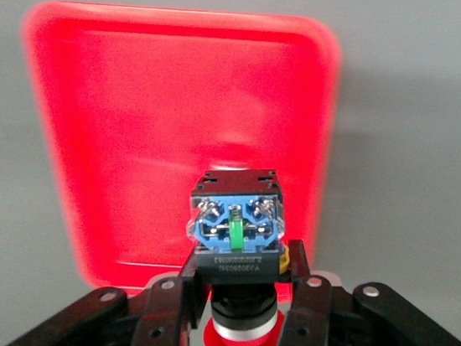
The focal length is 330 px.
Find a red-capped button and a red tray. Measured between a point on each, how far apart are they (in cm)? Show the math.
Red-capped button: pixel (236, 230), depth ≈ 12.2 cm
Red tray: pixel (126, 112), depth ≈ 33.3 cm
Difference in the image plane ≈ 15.2 cm
Depth difference = 33.3 − 12.2 = 21.1 cm
Distance = √(difference in the image plane² + depth difference²) = √(15.2² + 21.1²) = 26.0 cm
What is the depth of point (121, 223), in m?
0.391
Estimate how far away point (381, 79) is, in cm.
31.7
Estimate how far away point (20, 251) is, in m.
0.412
